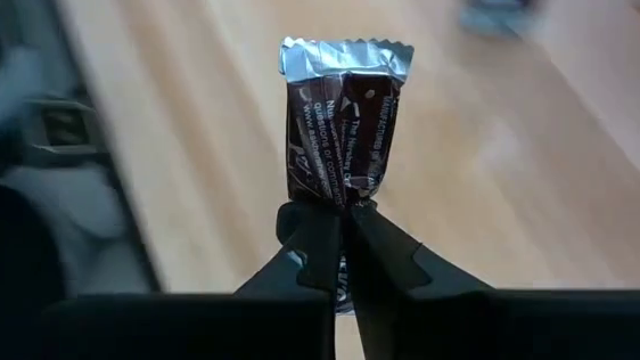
- Can you estimate how long the dark brown candy bar near (345, 75) is, in millimetres? Return JSON.
- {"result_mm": 41}
- How far should the jaws open to grab the dark brown candy bar near (345, 75), in millimetres? Return JSON.
- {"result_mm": 27}
